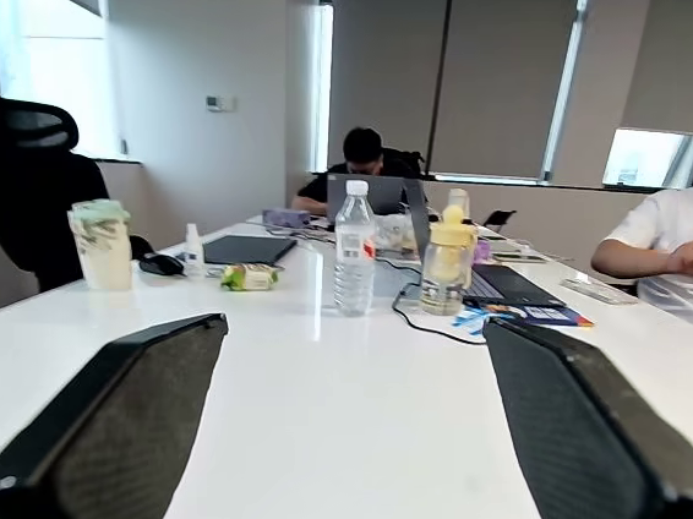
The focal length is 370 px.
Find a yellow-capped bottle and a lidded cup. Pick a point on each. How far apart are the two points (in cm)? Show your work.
Yellow-capped bottle: at (445, 265), depth: about 66.5 cm
Lidded cup: at (102, 244), depth: about 65.0 cm
Gap across the image: about 60.5 cm
Depth gap = 66.5 - 65.0 = 1.5 cm
Total distance = sqrt(gap across the image^2 + depth gap^2) = sqrt(60.5^2 + 1.5^2) = 60.5 cm
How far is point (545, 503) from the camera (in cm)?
7.0
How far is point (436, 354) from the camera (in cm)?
54.7
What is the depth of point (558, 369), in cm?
6.6
